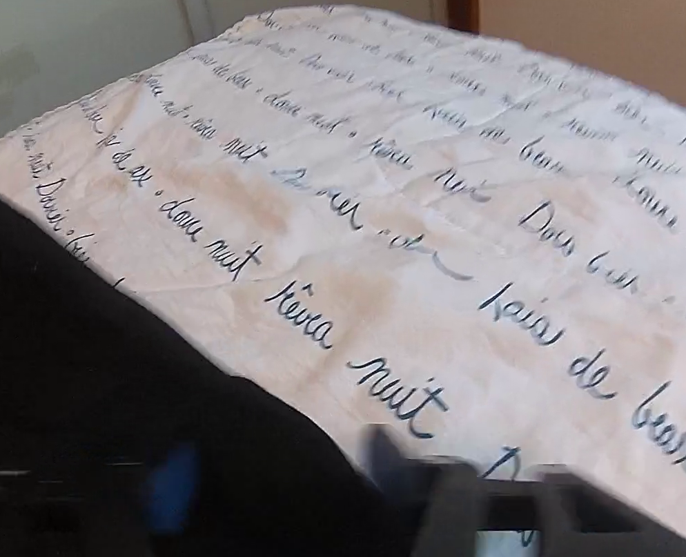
How far apart are the point at (570, 97) and the point at (145, 524) in real space, point to point, in millimetres? Use a full sentence.
The vector from the point at (570, 97) to the point at (145, 524) has a length of 398 millimetres.
Which is closer to the camera if you compare the point at (145, 524) and the point at (613, 321)? Use a full sentence.
Weighing the point at (145, 524) against the point at (613, 321) for camera distance, the nearer is the point at (145, 524).
distance from camera to the point at (328, 390), in millimetres? Tell me briefly.
The scene depth at the point at (328, 390) is 189 millimetres.
